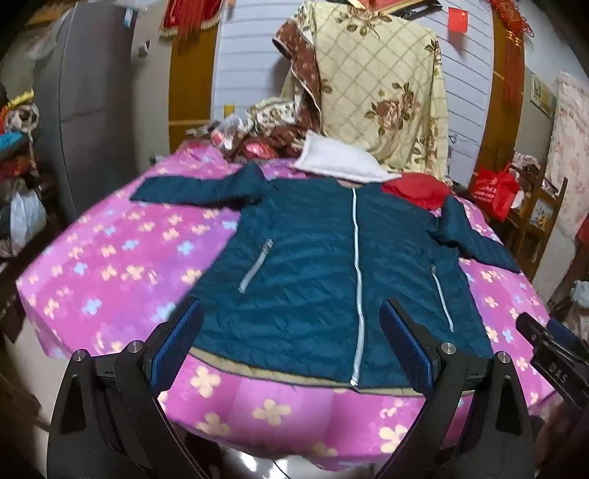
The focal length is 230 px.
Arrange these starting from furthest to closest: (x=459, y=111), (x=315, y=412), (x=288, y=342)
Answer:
1. (x=459, y=111)
2. (x=288, y=342)
3. (x=315, y=412)

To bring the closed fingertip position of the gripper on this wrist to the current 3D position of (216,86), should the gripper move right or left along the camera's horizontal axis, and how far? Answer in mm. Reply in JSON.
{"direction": "left", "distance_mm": 483}

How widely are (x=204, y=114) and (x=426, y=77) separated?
1312mm

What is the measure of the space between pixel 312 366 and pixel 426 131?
4.058 ft

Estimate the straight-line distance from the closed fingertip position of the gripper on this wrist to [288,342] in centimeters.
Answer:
18.2

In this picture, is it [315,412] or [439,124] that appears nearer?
[315,412]

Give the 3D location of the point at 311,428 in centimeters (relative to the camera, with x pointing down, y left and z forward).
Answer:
(22.8, -2.4, 20.7)

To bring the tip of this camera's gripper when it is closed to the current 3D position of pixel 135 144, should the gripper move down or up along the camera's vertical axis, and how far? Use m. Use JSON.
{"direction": "up", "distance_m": 0.793}

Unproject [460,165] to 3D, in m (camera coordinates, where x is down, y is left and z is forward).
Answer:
(-0.514, -1.143, 1.168)

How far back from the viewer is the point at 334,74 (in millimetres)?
828

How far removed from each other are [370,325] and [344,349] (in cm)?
6.2

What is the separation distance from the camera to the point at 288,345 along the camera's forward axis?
281 mm

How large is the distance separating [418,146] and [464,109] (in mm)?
596

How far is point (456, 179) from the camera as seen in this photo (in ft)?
3.99

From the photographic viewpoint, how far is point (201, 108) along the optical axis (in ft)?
3.92

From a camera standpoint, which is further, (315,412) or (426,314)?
(426,314)

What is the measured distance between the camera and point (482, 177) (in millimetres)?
1093

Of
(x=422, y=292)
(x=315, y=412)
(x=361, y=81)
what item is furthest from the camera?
(x=361, y=81)

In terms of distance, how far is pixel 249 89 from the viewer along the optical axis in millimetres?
1151

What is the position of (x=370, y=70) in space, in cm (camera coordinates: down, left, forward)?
(-79.3, -36.3, 78.9)

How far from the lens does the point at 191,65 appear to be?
1055 mm

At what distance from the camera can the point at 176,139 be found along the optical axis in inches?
51.38

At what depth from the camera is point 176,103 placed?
3.882 ft

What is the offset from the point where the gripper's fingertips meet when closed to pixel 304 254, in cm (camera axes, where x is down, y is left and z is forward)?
(-1.2, -2.5, 29.9)

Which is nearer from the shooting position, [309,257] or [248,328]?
[248,328]

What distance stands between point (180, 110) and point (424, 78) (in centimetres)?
148.4

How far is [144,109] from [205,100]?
550 mm
